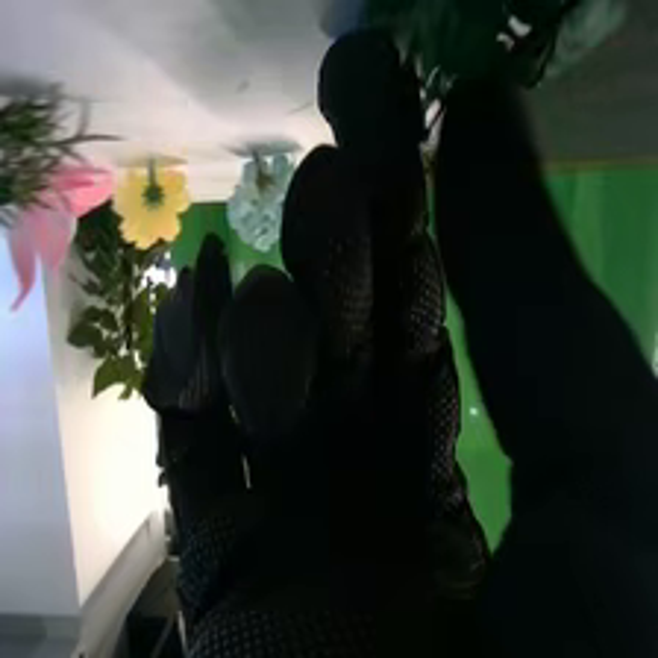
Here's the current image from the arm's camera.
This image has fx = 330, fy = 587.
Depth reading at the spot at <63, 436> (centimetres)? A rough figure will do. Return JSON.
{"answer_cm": 256}

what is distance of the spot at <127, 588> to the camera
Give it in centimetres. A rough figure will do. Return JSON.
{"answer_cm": 331}

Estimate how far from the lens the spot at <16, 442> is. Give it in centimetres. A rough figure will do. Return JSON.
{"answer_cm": 248}

